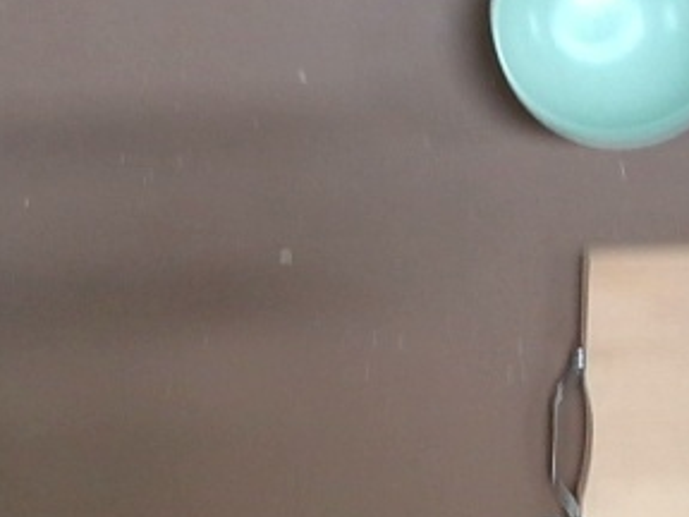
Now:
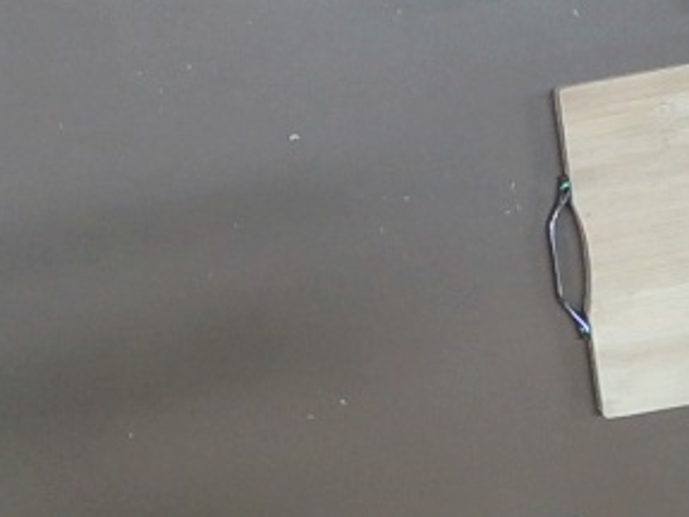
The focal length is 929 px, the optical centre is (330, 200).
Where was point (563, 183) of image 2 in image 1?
[577, 355]
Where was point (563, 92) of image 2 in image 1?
[594, 256]
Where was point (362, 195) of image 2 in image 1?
[352, 332]
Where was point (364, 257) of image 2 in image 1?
[343, 400]
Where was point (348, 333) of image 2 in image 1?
[311, 479]
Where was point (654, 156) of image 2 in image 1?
[683, 343]
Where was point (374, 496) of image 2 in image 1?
out of view
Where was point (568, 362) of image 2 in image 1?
out of view
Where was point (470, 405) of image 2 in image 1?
out of view
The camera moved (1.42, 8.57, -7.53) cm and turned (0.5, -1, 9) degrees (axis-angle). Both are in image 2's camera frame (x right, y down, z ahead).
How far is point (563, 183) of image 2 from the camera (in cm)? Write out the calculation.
Match in image 1: (577, 355)
Lens distortion: small
Corrected for the turn = (577, 355) rotated by (-0.5, 1, -9) degrees = (617, 322)
Shift in y = 322 - 183 = 139 px
Pixels from centre = 322 - 200 = 122 px
Depth = (focal length * move down - pixels from centre * move ahead) / shift = (929 * 8.57 - 122 * (-7.53)) / 139 = (7961.53 - (-918.66)) / 139 = 8880.19 / 139 = 63.9 cm
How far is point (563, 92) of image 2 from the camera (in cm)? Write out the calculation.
Match in image 1: (594, 256)
Lens distortion: small
Corrected for the turn = (594, 256) rotated by (-0.5, 1, -9) degrees = (618, 221)
Shift in y = 221 - 92 = 129 px
Pixels from centre = 221 - 200 = 21 px
Depth = (focal length * move down - pixels from centre * move ahead) / shift = (929 * 8.57 - 21 * (-7.53)) / 129 = (7961.53 - (-158.13)) / 129 = 8119.66 / 129 = 62.9 cm
